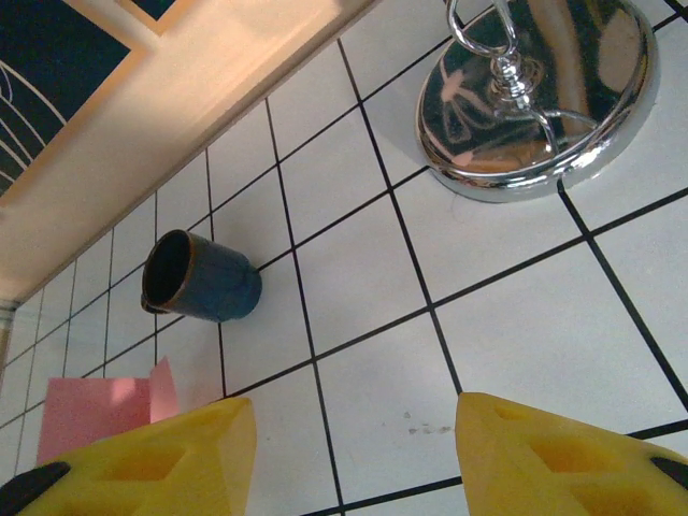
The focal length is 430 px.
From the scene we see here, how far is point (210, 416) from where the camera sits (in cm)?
8.0

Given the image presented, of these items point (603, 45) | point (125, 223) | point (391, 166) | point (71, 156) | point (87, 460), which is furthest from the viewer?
point (125, 223)

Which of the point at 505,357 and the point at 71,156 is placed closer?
the point at 505,357

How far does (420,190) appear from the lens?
309 millimetres

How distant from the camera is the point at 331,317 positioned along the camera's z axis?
322 mm

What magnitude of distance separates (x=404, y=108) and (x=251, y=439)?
0.307 metres

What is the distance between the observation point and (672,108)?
0.230 m

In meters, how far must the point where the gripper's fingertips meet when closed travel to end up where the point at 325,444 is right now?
0.219

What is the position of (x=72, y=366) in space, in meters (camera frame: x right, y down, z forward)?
(-0.348, 0.133, 0.540)

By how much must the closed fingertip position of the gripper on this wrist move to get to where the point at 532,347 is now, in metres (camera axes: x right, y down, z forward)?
(0.103, 0.013, 0.141)

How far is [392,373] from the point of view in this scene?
27.9cm

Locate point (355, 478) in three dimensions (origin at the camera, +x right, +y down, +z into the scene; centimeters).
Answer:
(0.7, 13.9, 27.1)

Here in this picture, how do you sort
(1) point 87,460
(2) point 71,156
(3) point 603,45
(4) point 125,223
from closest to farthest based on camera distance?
(1) point 87,460 → (3) point 603,45 → (2) point 71,156 → (4) point 125,223

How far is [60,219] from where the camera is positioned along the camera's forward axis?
23.70 inches

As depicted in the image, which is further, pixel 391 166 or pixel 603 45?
pixel 391 166

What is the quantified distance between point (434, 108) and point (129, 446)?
11.14 inches

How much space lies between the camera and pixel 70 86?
0.451 m

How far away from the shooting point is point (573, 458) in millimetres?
69

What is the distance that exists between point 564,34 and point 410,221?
0.485ft

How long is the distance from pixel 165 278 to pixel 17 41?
28.6cm

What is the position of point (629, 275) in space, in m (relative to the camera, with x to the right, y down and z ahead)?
(0.148, 0.007, 0.218)

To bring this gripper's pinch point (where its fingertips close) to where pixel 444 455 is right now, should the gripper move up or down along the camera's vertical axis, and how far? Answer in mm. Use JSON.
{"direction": "down", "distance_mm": 77}

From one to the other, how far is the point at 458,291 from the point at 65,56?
450 mm

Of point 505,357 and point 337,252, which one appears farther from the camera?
point 337,252

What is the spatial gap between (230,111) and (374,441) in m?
0.402

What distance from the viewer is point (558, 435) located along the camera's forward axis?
6.9 cm

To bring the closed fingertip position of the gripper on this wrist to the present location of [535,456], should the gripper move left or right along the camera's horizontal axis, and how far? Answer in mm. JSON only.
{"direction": "right", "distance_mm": 27}
